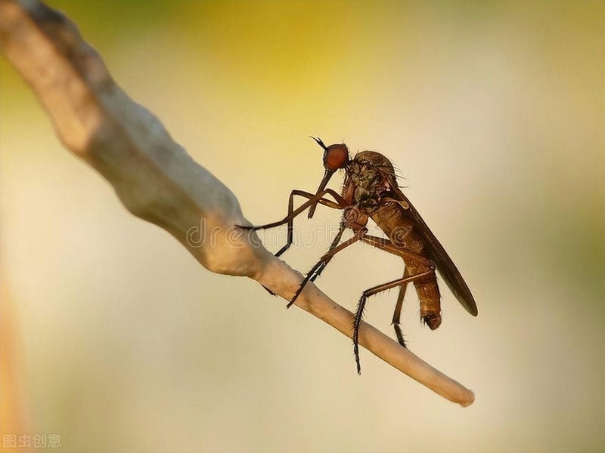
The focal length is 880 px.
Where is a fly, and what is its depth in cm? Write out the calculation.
Location: (396, 226)
Endpoints: (312, 137), (471, 314)
Size in the image = sqrt((471 - 312)^2 + (314 - 137)^2) = 238 px
True size: about 1.1 cm
Depth = focal length * true size / size in the image = 880 * 1.1 / 238 = 4.1 cm
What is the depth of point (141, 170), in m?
0.02
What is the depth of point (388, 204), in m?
0.04
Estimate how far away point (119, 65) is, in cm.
4.6
